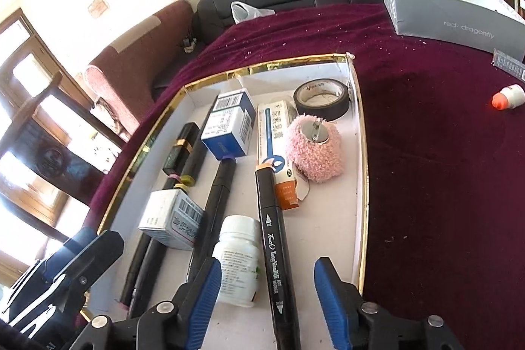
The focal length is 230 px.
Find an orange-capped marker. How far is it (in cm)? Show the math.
Location: (275, 263)
Edge pixels: (266, 271), (290, 268)
Size in pixels = sqrt((290 - 266)^2 + (271 - 268)^2) = 24 px
Actual size ≈ 1.5 cm
Depth = focal length * actual size / size in pixels = 230 * 1.5 / 24 = 14.4 cm
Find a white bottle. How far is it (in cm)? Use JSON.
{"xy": [239, 260], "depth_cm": 13.8}
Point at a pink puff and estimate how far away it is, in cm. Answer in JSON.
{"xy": [315, 147], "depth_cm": 16.5}
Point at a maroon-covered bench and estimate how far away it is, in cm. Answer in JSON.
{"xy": [447, 184], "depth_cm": 14.4}
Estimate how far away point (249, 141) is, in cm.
23.2
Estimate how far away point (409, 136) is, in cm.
17.7
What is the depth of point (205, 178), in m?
0.227
